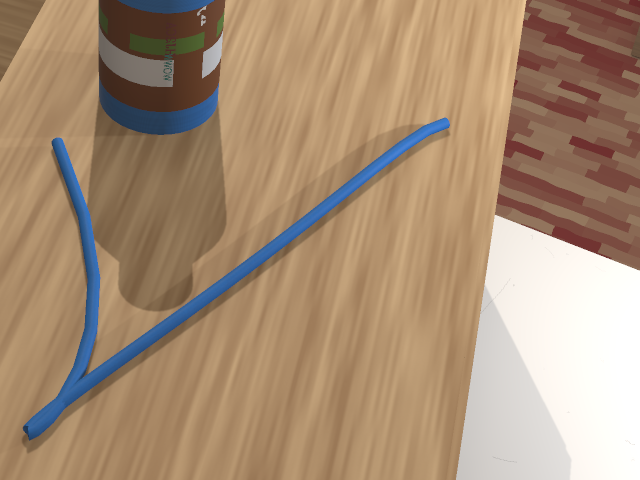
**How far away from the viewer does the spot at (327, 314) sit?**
approximately 66.9cm

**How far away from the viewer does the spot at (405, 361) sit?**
approximately 65.4cm

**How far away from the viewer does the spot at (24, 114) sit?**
approximately 74.4cm

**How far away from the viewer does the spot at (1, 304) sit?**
approximately 65.3cm

